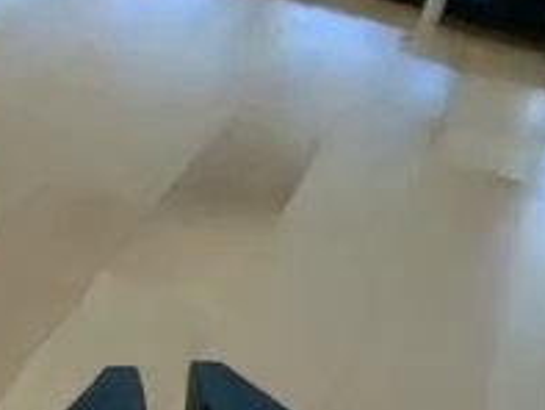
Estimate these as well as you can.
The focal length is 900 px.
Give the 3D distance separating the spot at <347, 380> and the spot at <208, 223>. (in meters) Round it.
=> 0.10
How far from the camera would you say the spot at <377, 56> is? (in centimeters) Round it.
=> 56
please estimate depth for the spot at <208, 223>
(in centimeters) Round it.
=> 38
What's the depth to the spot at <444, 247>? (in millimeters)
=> 403
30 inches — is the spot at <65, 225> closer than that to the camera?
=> Yep.
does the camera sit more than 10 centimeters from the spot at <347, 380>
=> Yep.
